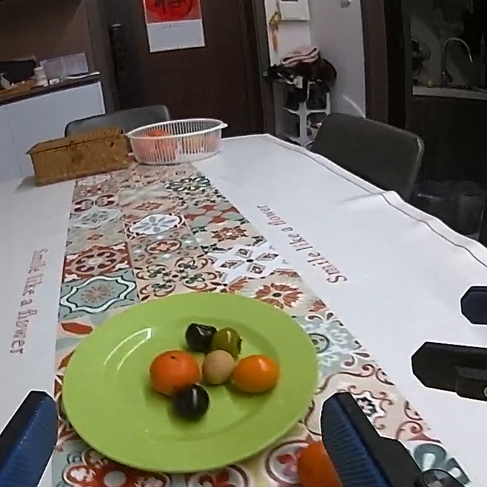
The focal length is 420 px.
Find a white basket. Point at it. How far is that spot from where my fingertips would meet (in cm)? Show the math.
Where the fingertips would meet: pixel (188, 395), depth ≈ 13.1 cm
White basket: pixel (177, 141), depth ≈ 97.5 cm
Forward = object depth − fingertip depth = 97.5 − 13.1 = 84.4 cm
Right of the fingertips ≈ -2.9 cm
Down from the fingertips ≈ -39.3 cm
Total distance = √(forward² + right² + down²) = √(84.4² + (-2.9)² + (-39.3)²) = 93.1 cm
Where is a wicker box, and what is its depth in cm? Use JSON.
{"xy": [98, 151], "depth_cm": 100.6}
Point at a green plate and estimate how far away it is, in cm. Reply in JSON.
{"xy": [113, 406], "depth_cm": 33.1}
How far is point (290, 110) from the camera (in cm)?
211.1
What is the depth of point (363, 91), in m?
1.772
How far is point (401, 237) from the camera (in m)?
0.553
